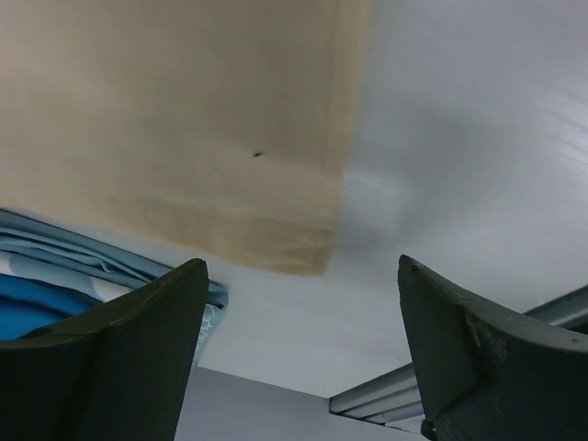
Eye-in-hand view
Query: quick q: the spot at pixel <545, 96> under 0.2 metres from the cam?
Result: yep
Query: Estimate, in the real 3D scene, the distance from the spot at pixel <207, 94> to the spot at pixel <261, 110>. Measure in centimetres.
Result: The distance is about 1.7 centimetres.
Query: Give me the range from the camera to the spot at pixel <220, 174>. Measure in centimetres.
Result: The spot at pixel <220, 174> sits about 13.7 centimetres away.
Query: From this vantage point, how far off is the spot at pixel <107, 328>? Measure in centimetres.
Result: The spot at pixel <107, 328> sits about 7.7 centimetres away.
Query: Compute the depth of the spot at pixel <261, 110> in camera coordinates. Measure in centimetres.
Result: I'd say 11.1 centimetres.
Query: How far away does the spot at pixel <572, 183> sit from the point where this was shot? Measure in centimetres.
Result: Roughly 11.7 centimetres.
